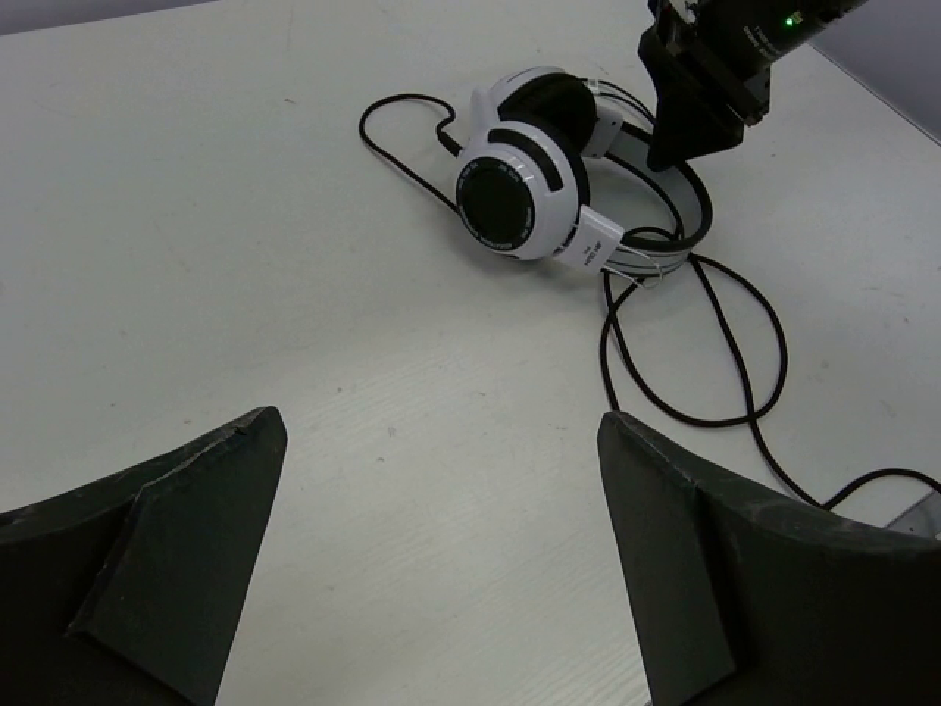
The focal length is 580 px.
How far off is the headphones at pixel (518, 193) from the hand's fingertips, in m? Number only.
0.262
